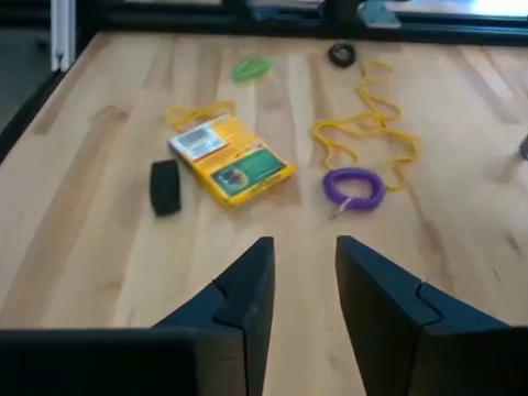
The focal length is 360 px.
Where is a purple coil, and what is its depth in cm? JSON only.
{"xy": [364, 204], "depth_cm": 30.7}
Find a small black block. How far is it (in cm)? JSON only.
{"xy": [164, 186], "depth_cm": 28.8}
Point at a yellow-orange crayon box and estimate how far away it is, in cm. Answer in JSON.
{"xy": [234, 164], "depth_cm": 32.6}
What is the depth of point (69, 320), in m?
0.24
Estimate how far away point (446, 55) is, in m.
0.52
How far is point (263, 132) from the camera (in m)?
0.38
